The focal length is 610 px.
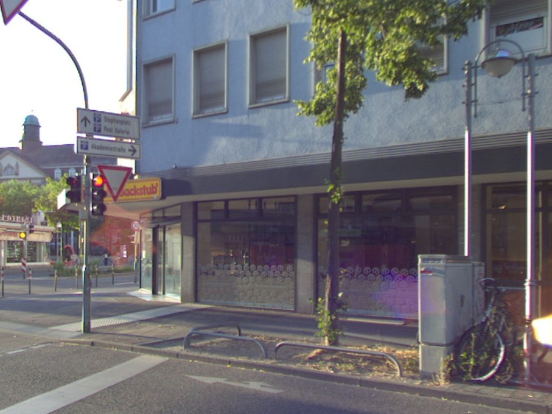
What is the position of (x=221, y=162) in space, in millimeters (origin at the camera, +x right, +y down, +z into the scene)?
(-1419, -1117, 15570)

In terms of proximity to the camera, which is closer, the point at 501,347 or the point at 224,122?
the point at 501,347

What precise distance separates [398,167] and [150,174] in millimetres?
7849

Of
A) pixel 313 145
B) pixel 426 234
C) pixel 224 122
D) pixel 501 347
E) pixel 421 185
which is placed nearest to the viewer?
pixel 501 347

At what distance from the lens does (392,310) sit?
43.1ft

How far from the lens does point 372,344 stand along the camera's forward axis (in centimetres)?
1061

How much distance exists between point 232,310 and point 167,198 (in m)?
3.19

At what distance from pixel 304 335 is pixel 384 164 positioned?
3.41 m

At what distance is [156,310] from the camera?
587 inches

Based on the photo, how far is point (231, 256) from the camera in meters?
26.2

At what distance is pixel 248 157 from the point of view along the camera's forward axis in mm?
15143

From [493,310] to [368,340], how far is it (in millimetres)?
2395

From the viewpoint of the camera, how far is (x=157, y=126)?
16.8 metres

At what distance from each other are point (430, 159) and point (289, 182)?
279cm

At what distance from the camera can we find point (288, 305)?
1445 cm

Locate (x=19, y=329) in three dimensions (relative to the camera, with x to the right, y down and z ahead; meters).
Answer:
(-5.41, 2.51, 12.13)

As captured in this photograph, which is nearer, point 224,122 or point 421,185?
point 421,185

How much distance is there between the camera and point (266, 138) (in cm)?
1492

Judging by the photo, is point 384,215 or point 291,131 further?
point 291,131

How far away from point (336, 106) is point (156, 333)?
5.45 m

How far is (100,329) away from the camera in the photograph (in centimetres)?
1206

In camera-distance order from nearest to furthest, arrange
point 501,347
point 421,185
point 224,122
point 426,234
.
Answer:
point 501,347, point 421,185, point 224,122, point 426,234

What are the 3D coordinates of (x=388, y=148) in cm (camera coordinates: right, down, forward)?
(230, -117, 1330)
